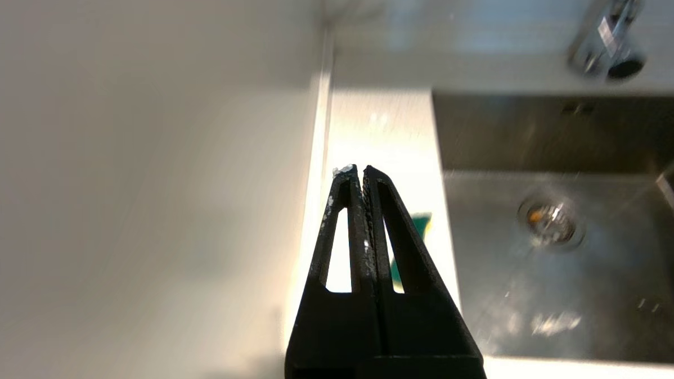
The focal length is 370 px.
- Need depth of the point at (422, 179) from the camera. Reply in plain English.
- Estimated at 47.6 cm.
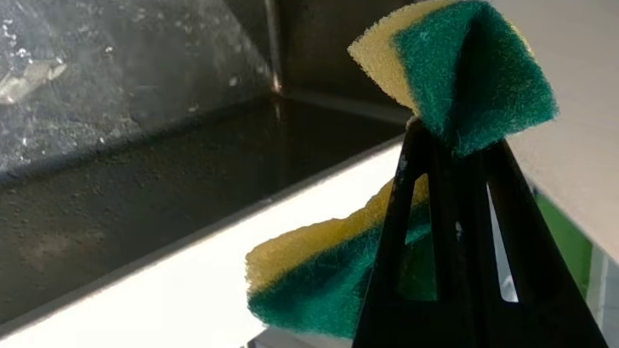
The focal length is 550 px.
- Need depth of the point at (169, 234) from the camera. Reply in plain English.
- Estimated at 40.6 cm.
